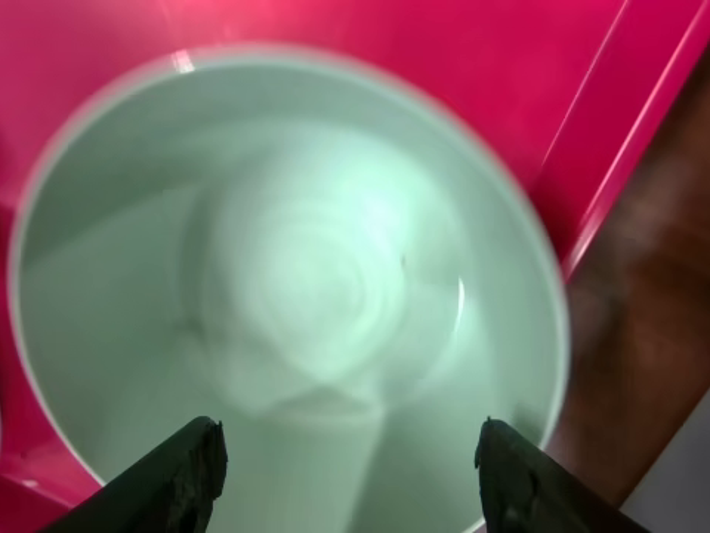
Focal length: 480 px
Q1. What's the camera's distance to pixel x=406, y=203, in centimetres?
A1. Pixel x=406, y=203 appears at a camera distance of 12.9 cm.

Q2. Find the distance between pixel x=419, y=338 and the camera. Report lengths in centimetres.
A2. Pixel x=419, y=338 lies at roughly 14.0 cm from the camera.

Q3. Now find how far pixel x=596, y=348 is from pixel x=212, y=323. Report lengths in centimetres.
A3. Pixel x=212, y=323 and pixel x=596, y=348 are 11.5 cm apart.

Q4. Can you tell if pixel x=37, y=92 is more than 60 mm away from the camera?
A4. yes

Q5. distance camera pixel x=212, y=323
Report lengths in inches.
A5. Measured from the camera, pixel x=212, y=323 is 5.8 in away.

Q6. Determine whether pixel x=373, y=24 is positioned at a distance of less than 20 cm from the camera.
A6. yes

